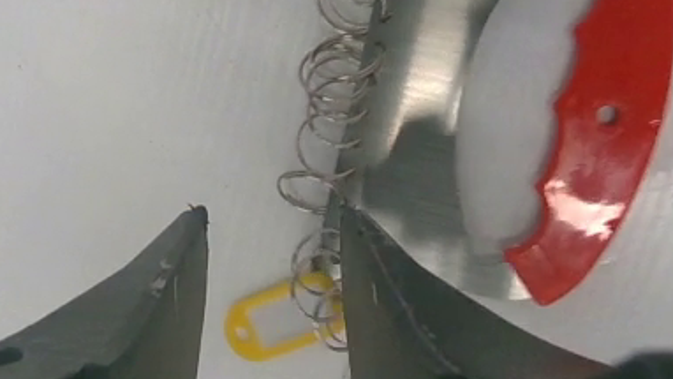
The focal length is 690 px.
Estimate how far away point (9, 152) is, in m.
0.270
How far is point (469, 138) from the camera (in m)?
0.214
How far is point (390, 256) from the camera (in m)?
0.112
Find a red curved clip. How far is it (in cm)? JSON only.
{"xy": [612, 101], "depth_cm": 19.9}
